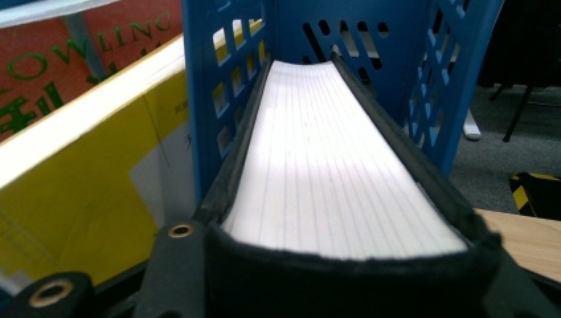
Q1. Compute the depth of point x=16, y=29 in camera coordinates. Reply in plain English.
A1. Roughly 9 cm.

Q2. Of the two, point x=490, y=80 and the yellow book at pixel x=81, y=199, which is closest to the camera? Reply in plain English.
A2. The yellow book at pixel x=81, y=199 is closest.

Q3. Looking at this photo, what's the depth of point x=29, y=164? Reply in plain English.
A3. 7 cm from the camera.

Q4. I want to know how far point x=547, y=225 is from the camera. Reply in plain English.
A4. That's 31 cm.

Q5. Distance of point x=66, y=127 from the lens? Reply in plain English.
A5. Point x=66, y=127 sits about 8 cm away.

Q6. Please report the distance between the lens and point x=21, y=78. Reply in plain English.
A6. It's about 10 cm away.

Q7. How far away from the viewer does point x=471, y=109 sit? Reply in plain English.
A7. Close to 169 cm.

